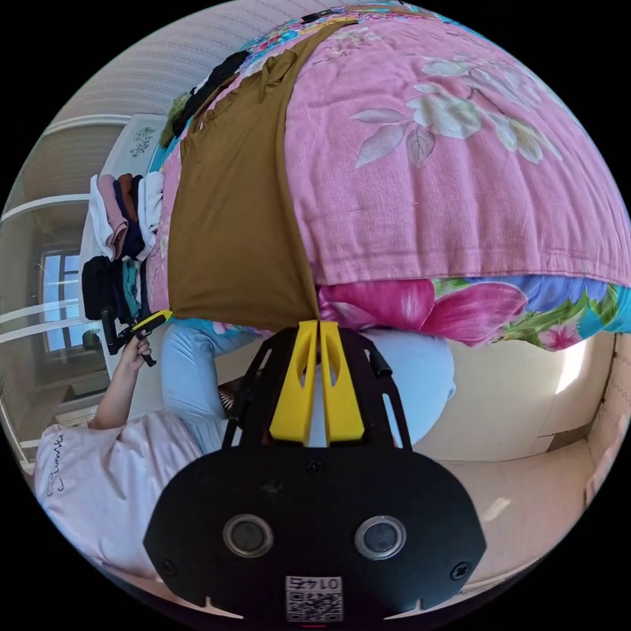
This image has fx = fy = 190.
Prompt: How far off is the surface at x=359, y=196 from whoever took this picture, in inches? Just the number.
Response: 4.9

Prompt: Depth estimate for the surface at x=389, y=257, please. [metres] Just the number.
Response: 0.132

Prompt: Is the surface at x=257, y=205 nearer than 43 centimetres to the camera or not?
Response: Yep.

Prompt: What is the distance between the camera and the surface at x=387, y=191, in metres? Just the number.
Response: 0.115

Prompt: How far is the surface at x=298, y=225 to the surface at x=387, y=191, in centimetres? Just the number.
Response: 8.3

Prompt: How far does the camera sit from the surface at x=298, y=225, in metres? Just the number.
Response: 0.157

